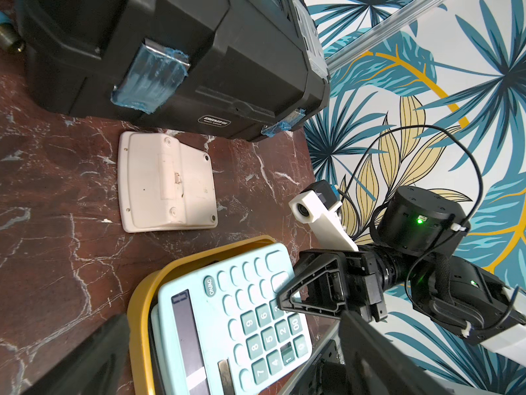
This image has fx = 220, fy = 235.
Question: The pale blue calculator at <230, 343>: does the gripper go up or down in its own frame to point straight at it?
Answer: down

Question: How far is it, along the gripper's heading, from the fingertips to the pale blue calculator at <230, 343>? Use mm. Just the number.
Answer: 63

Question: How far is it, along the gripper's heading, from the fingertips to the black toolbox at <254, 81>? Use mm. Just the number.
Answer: 228

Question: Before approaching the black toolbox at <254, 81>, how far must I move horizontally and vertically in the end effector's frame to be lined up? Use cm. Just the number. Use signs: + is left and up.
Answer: [-2.5, 8.4]

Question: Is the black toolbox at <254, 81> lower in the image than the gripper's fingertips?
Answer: no

